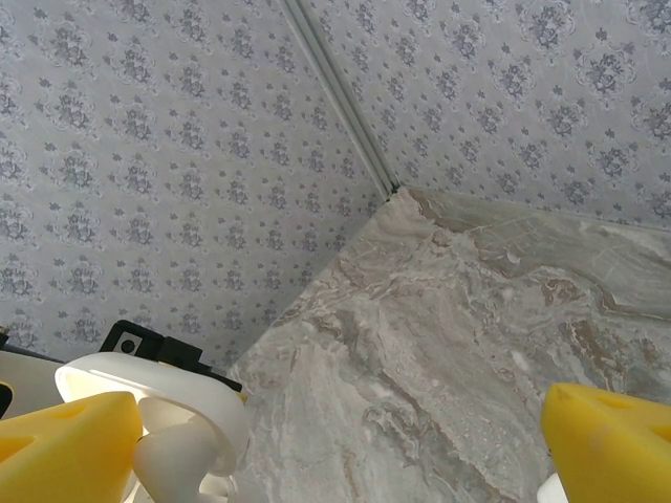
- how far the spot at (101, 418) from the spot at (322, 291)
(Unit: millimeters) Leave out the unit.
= 730
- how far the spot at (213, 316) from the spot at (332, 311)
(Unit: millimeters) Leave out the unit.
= 241
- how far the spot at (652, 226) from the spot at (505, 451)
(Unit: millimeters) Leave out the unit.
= 376
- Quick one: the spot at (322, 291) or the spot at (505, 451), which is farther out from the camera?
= spot at (322, 291)
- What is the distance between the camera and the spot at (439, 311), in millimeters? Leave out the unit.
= 640
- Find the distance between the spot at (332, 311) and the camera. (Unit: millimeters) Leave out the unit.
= 755
